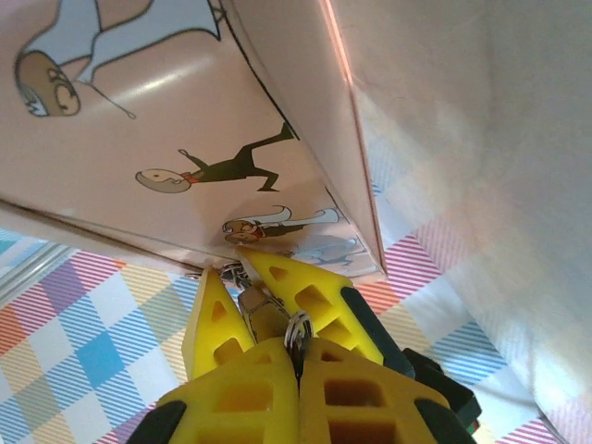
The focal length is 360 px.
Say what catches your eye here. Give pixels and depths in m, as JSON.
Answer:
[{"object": "brass padlock", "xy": [264, 319], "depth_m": 0.106}]

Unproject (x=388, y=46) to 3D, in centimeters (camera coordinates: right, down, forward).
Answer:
(5.4, -9.9, 20.1)

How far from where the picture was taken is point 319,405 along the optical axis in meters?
0.061

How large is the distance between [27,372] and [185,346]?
35.25 inches

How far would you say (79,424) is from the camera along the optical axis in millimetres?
745

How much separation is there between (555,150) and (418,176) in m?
0.190

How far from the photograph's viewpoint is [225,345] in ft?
0.363

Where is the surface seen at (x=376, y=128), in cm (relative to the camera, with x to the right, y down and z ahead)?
(8.1, -9.0, 34.3)

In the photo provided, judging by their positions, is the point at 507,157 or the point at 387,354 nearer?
the point at 387,354

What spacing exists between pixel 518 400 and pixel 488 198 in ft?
1.784

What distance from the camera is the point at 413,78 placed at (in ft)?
0.654

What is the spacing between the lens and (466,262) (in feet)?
1.179

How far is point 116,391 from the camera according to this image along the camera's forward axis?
0.732 metres

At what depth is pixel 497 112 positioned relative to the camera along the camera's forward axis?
0.147 metres

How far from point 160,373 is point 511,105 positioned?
2.473 feet

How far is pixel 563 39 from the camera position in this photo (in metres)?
0.098

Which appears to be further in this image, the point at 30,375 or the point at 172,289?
the point at 30,375

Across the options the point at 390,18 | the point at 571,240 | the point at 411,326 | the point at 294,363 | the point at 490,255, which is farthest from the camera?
the point at 411,326
